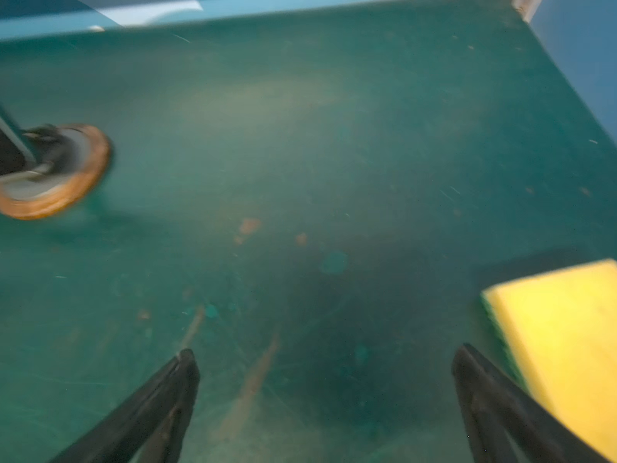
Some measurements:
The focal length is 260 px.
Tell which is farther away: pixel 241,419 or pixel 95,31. pixel 95,31
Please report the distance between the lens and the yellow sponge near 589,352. 127 mm
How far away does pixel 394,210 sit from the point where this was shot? 192 mm
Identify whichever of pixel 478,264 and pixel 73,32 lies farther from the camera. pixel 73,32
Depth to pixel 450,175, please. 199 mm
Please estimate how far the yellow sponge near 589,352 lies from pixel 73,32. 570 mm
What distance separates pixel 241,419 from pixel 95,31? 446 mm
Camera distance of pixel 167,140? 241 mm
